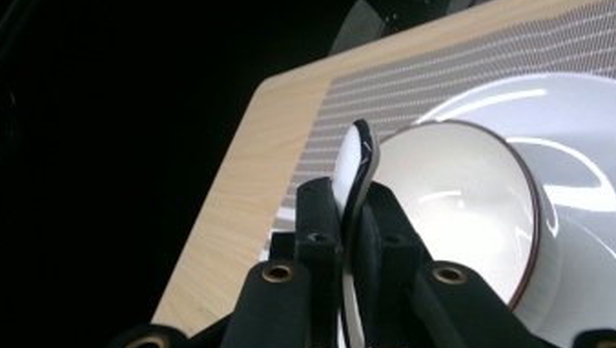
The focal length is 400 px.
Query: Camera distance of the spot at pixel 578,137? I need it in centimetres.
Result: 20.3 cm
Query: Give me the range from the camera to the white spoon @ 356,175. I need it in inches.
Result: 3.5 in
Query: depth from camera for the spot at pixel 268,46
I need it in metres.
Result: 1.290 m
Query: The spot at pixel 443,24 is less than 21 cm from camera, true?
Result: nope
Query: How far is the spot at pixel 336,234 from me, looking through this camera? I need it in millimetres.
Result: 81 mm
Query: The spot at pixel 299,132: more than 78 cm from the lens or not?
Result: nope
